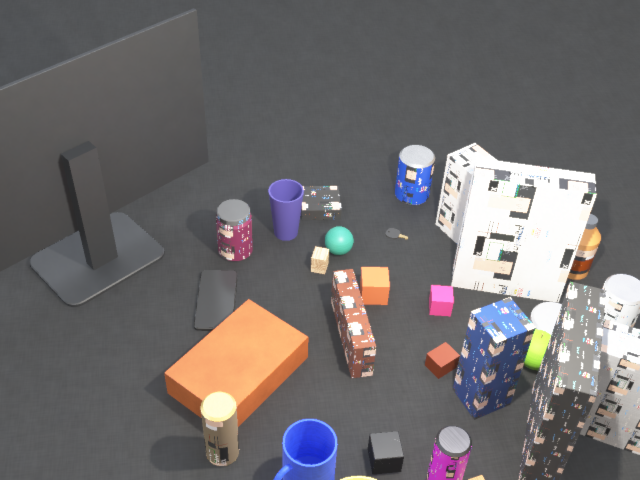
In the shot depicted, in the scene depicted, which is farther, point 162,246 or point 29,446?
point 162,246

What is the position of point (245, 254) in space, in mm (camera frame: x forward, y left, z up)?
(1636, 146, -28)

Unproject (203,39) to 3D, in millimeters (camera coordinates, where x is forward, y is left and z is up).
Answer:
(2224, 310, 533)

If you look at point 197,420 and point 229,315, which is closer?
point 197,420

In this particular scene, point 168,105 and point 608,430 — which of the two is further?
point 168,105

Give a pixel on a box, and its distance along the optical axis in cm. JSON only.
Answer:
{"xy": [353, 324], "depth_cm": 143.3}

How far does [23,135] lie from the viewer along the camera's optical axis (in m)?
1.354

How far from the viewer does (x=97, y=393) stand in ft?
4.645

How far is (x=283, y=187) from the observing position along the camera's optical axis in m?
1.662

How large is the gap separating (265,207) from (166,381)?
497 millimetres

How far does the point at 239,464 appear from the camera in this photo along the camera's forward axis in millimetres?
1329

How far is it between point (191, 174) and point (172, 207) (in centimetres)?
11.2

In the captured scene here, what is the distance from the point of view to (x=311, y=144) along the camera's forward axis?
1.918 meters

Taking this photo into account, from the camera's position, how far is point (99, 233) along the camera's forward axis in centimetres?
156.0

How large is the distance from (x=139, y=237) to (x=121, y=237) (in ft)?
0.117

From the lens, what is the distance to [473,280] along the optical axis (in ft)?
5.232

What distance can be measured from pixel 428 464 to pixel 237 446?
0.306m

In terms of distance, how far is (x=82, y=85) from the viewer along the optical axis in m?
1.383
